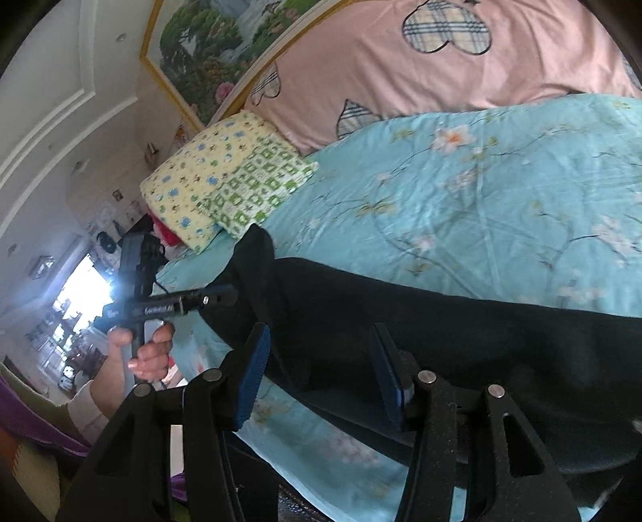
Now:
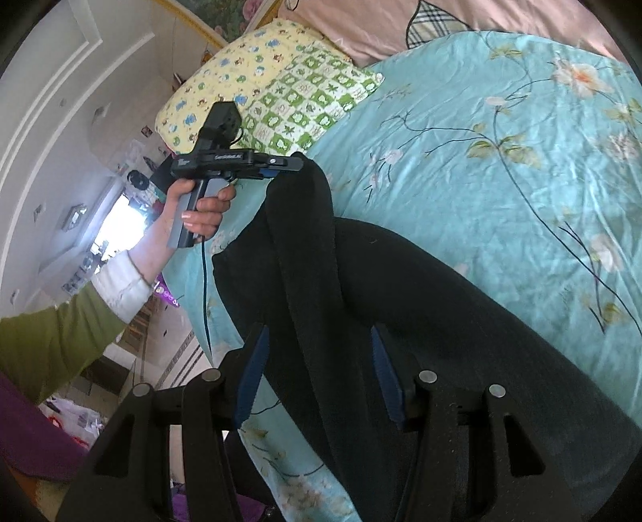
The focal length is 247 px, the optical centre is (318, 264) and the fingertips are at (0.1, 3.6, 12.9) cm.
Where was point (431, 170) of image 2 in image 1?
[334, 228]
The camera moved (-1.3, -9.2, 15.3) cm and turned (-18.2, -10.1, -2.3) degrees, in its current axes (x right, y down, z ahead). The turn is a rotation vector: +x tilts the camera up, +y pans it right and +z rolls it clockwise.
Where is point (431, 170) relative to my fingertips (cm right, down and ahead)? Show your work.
Match in image 1: (334, 228)
Lens distortion: too large to triangulate
Depth ≈ 22.2 cm
Right of the camera ≈ 11.7 cm
Down from the camera ≈ -9.7 cm
Offset = (right, down, depth) - fingertips = (11.7, -9.7, 22.2) - (0.1, 3.6, 12.9) = (11.6, -13.3, 9.3) cm
Is that point where the fingertips would close? no
